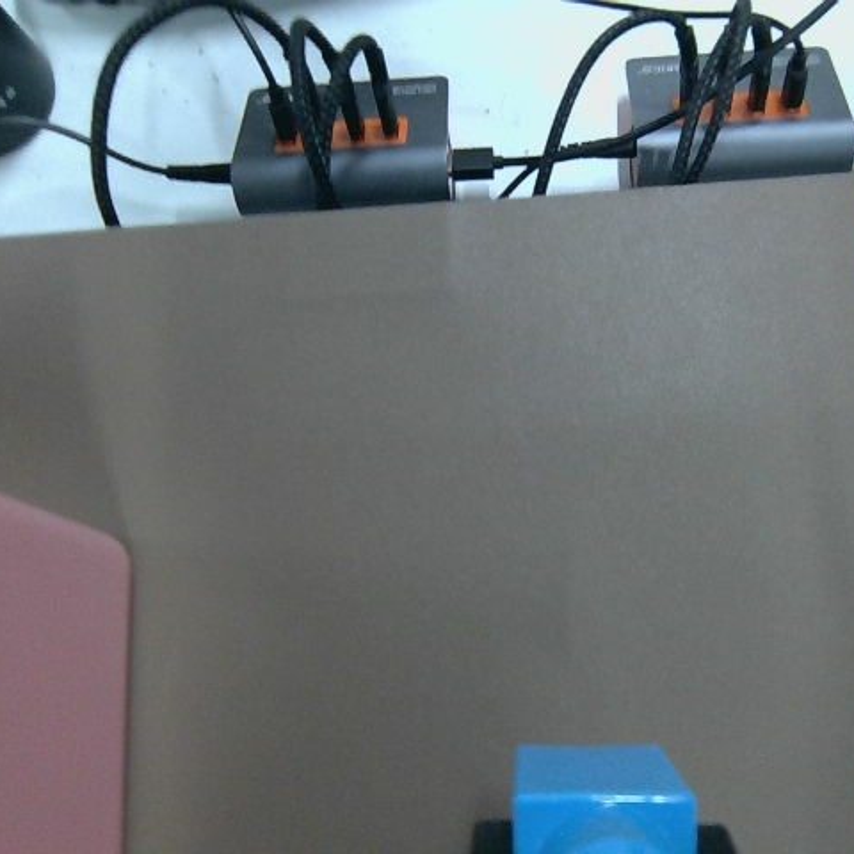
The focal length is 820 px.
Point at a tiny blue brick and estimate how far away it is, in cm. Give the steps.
Pixel: (586, 799)
Edges: (515, 799), (694, 799)
Size in the image = 694 - 515 = 179 px
Real size: about 3.3 cm
Depth = focal length * real size / size in the image = 820 * 3.3 / 179 = 15.1 cm
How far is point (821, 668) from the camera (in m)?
0.236
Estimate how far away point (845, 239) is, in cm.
26.6
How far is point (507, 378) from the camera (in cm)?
25.8
